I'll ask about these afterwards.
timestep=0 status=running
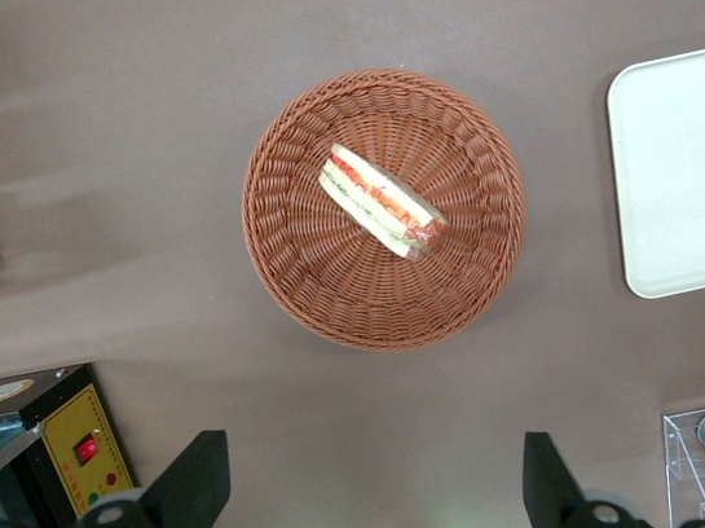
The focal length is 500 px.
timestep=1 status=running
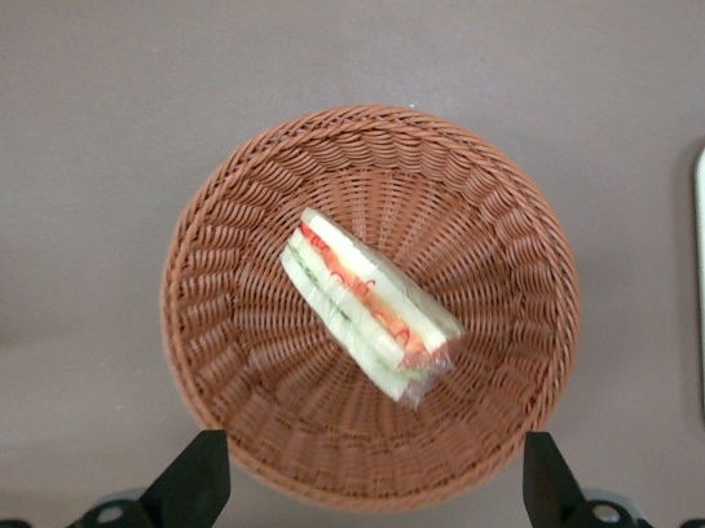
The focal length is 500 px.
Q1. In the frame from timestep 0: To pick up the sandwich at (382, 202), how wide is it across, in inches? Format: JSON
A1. {"answer_in": 2.2}

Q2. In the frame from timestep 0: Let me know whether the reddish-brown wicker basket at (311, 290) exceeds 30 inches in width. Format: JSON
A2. {"answer": false}

